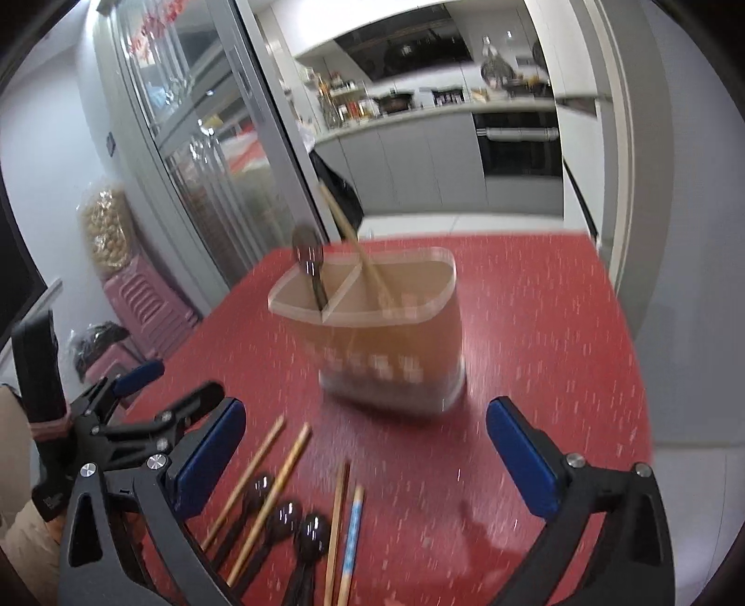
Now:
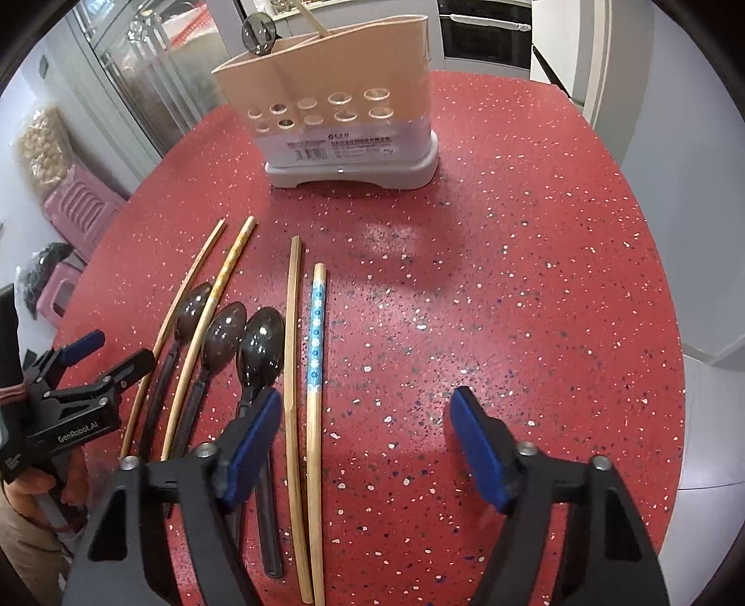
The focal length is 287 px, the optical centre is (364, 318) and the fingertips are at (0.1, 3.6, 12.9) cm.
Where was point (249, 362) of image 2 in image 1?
[303, 543]
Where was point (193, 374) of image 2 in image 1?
[258, 540]
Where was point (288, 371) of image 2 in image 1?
[331, 559]
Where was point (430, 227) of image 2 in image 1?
[448, 460]
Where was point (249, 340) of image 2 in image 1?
[304, 527]
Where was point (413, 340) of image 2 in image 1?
[420, 550]
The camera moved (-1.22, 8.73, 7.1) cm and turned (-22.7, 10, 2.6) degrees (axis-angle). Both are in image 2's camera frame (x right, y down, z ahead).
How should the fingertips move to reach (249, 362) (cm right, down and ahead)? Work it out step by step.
Same point in image 1: (303, 543)
Lens distortion: too large to triangulate
Estimated depth: about 16.1 cm
Right of the camera: about -6.9 cm
Down from the camera: about 2.7 cm
Offset = (right, down, depth) - fingertips = (-6.9, 2.7, 16.1) - (0.1, 3.6, 12.9) = (-7.0, -0.9, 3.2) cm
Between the fingers? no
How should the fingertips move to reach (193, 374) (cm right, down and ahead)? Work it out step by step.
Same point in image 1: (258, 540)
Lens distortion: too large to triangulate
Estimated depth: about 17.4 cm
Right of the camera: about -12.1 cm
Down from the camera: about 3.9 cm
Offset = (right, down, depth) - fingertips = (-12.1, 3.9, 17.4) - (0.1, 3.6, 12.9) = (-12.2, 0.3, 4.5) cm
Between the fingers? no
